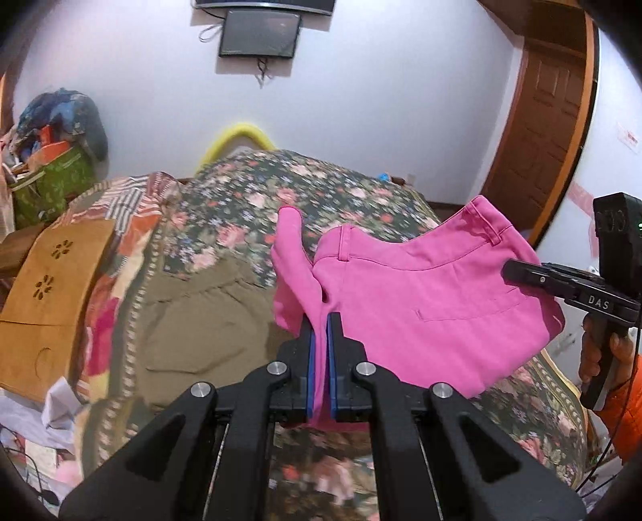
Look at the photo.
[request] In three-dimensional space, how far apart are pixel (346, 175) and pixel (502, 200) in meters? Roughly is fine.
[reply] 1.91 metres
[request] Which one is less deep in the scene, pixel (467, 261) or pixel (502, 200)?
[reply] pixel (467, 261)
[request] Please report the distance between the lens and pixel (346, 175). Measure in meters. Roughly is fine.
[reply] 0.67 metres
